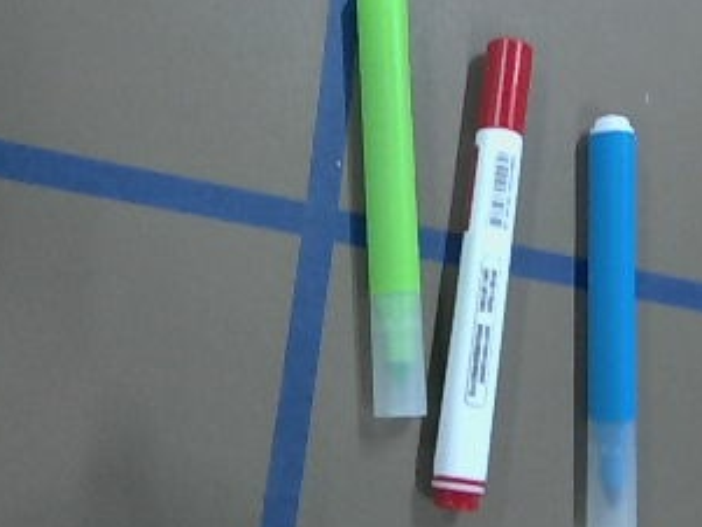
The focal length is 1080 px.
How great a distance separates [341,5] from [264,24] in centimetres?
2.6

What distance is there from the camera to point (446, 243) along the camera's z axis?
0.332m

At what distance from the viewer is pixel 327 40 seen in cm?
32.7

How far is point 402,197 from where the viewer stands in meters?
0.316

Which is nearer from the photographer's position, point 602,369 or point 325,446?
point 325,446

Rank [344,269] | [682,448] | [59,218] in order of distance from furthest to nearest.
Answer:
[682,448], [344,269], [59,218]

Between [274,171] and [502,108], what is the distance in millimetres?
74

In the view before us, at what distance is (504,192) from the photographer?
12.84 inches

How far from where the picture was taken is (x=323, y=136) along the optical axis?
1.058ft

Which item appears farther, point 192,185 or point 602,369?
point 602,369

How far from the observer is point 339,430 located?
1.026 feet

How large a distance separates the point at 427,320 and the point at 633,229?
0.075 meters

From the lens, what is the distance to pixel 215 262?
307 millimetres

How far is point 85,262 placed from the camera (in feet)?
0.966

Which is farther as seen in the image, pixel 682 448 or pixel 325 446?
pixel 682 448

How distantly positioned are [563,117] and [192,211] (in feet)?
0.420

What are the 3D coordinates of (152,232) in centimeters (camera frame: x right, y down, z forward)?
(-5.4, -0.9, 30.2)

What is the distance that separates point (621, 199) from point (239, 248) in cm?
12.3

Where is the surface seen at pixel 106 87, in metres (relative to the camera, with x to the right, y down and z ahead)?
(-0.067, -0.049, 0.302)

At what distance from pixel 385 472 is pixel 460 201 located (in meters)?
0.085

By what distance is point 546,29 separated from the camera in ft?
1.166

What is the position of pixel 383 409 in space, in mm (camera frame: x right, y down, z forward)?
(9, 41, 312)

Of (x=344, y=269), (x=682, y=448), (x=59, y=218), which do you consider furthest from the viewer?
(x=682, y=448)
